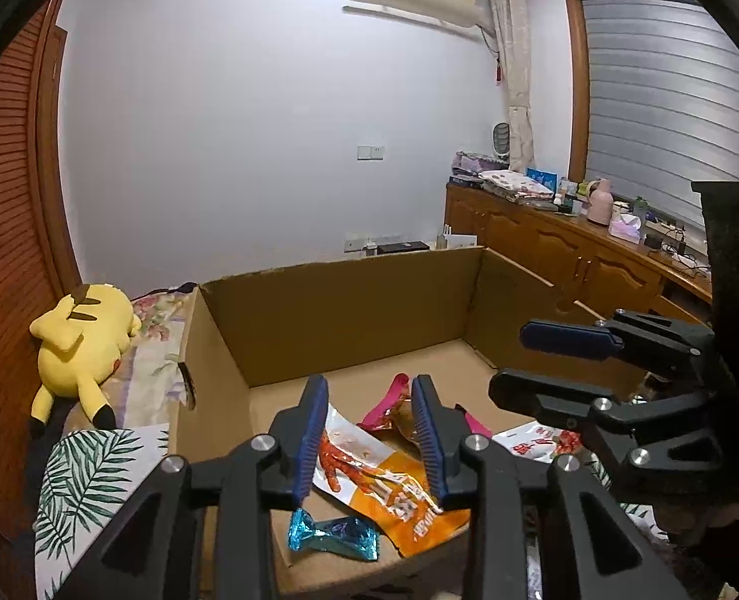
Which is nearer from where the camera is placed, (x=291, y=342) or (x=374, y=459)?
(x=374, y=459)

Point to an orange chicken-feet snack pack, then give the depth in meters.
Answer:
(373, 477), 0.204 meters

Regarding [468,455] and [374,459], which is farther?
[374,459]

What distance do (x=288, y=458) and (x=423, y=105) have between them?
2.146 m

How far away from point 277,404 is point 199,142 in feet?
5.416

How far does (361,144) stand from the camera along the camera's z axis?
1.722 metres

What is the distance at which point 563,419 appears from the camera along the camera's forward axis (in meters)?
0.095

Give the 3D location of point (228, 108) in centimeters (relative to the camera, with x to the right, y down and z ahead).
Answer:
(-76.2, -104.1, 131.5)

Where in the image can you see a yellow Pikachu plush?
(81, 346)

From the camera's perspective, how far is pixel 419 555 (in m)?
0.154

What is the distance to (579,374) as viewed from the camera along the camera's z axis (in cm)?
23.0

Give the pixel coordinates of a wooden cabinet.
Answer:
[575,252]

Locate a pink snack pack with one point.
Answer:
(391,403)

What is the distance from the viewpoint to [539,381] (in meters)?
0.107

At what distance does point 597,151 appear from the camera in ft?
4.302

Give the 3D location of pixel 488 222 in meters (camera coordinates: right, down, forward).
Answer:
(0.729, -0.477, 1.763)

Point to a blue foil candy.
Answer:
(333, 535)

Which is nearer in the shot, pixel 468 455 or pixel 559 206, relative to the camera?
pixel 468 455

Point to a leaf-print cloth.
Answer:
(86, 482)

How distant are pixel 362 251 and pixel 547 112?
62.69 inches

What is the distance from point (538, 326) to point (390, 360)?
21.6cm

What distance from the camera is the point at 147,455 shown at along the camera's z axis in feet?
0.673

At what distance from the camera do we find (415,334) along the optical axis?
0.354 metres
